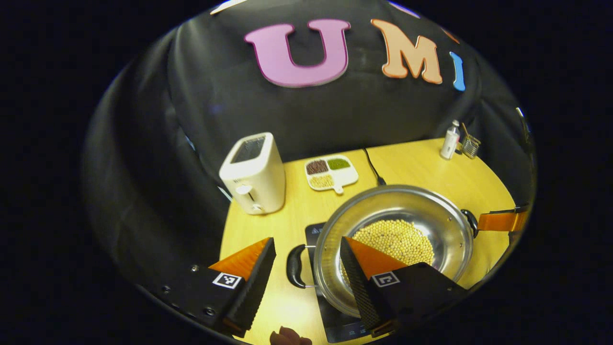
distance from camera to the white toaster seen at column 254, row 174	298 mm
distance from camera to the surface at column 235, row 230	343 mm
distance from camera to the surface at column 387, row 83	359 mm
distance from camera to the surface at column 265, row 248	110 mm
